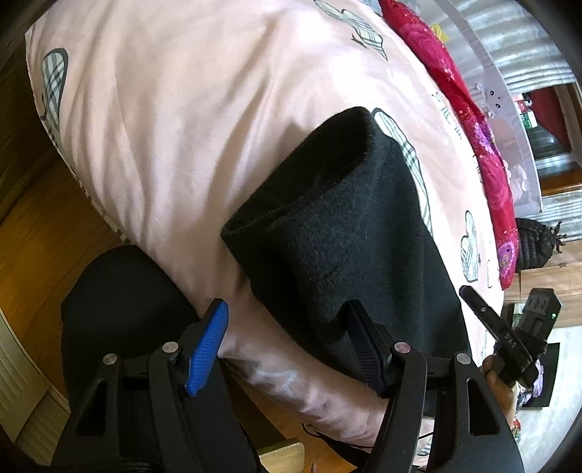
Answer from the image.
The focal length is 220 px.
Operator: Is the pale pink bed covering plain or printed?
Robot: Printed
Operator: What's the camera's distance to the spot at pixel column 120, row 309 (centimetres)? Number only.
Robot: 12
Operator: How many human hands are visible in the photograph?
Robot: One hand
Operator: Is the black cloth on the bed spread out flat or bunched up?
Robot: The black cloth is bunched up.
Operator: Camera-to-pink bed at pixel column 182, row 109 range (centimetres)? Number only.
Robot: 12
